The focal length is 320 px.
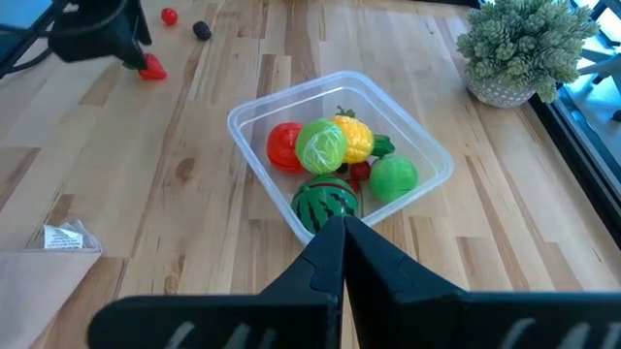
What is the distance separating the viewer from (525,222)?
36.7 centimetres

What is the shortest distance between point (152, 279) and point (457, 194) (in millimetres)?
344

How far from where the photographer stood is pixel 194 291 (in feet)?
0.92

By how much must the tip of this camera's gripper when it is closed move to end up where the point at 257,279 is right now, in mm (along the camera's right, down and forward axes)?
(-62, 79, 185)

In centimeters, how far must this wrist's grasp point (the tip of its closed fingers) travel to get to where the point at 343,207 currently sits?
16.9

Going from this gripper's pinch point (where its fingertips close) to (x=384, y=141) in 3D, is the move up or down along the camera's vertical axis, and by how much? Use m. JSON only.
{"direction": "up", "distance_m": 0.058}

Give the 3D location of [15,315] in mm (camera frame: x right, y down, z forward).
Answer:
(-226, 106, 237)

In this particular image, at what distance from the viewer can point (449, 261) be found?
0.33 m

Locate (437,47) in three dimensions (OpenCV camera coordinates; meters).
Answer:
(0.234, -0.244, 0.587)

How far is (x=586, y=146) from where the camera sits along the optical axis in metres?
0.43

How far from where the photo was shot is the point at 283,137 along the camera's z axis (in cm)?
34.1

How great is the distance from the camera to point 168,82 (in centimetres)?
44.6

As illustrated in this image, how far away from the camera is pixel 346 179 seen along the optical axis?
36.2 cm

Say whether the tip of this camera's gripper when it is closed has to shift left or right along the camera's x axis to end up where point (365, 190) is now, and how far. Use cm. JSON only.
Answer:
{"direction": "right", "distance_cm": 5.0}

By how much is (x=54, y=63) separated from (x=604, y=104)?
365.6 cm

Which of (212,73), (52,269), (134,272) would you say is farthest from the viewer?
(212,73)

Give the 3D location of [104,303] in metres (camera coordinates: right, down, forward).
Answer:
(-0.180, 0.110, 0.268)

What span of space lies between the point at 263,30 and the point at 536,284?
0.54 metres

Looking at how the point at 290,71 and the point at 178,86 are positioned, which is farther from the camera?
the point at 290,71

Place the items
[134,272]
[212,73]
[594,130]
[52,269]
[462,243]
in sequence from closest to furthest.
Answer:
[52,269] < [134,272] < [462,243] < [212,73] < [594,130]

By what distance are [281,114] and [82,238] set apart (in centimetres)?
24.0

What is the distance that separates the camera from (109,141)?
1.222 ft

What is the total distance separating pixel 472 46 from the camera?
43.3 centimetres

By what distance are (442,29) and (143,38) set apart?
0.56 meters

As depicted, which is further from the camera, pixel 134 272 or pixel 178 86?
pixel 178 86

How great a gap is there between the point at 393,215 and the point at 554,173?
0.25 meters

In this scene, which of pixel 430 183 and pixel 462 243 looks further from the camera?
pixel 462 243
